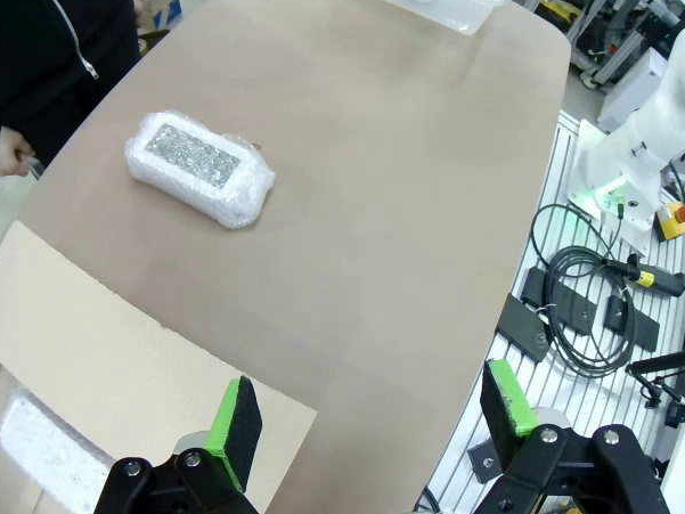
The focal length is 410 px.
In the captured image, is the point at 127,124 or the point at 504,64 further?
the point at 504,64

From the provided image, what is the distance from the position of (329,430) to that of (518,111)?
52.5cm

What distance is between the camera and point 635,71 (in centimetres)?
153.5

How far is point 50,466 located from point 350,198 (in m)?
0.447

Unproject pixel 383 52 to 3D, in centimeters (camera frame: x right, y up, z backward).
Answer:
(6.1, 30.8, -56.9)

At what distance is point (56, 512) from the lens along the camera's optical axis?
317mm

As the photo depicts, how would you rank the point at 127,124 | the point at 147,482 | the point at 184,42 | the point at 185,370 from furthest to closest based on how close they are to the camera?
the point at 184,42 > the point at 127,124 > the point at 185,370 > the point at 147,482

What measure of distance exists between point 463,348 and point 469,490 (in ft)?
0.870

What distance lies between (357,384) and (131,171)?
349 mm

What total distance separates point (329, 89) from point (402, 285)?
0.283 metres

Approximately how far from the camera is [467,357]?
0.445 m

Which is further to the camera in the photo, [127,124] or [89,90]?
[89,90]

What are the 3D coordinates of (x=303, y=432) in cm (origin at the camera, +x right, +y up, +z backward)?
(-3.0, -13.6, -29.9)

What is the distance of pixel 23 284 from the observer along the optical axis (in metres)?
0.297

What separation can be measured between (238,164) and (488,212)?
31.2 centimetres

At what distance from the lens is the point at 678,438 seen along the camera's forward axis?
53.3cm

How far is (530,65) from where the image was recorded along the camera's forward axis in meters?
0.615

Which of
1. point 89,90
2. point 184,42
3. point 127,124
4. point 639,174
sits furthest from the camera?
point 639,174

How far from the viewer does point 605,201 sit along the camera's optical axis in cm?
69.5

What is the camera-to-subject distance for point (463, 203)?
50.5 cm

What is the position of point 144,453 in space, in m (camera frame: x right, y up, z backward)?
(-0.157, -0.154, -0.274)

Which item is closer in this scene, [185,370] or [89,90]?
[185,370]

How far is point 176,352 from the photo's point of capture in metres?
0.303
